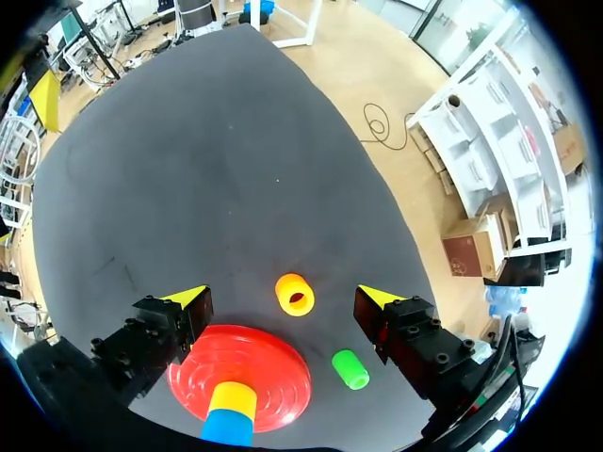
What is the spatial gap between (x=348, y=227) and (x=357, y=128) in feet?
3.719

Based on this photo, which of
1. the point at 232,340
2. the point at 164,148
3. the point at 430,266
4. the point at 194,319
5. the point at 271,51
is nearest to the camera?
the point at 194,319

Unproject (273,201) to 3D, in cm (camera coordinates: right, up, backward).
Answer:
(-1.7, 2.0, -20.6)

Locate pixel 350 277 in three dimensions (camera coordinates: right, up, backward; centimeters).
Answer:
(6.4, -6.1, -20.1)

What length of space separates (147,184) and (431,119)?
1588 millimetres

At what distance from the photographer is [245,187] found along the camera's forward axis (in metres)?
0.206

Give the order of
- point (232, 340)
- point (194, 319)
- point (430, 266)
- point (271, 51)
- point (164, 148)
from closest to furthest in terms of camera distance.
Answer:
point (194, 319) → point (232, 340) → point (164, 148) → point (271, 51) → point (430, 266)

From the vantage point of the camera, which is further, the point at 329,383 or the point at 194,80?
the point at 194,80

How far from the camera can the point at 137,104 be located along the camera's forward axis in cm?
20.9

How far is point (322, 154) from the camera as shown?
218 millimetres

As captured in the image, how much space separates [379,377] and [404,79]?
205.1 cm

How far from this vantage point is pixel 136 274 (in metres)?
0.180

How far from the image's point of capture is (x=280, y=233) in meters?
0.202

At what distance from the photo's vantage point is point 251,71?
0.755 ft

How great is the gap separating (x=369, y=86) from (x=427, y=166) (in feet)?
2.425

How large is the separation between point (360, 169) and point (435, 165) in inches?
52.43

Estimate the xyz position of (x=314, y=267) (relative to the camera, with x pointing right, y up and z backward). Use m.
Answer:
(0.024, -0.049, -0.200)

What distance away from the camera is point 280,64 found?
9.29 inches

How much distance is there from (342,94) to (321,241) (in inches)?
52.29

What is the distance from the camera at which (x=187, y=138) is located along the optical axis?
8.19 inches

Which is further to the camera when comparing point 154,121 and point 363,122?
point 363,122

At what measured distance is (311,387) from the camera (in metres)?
0.165
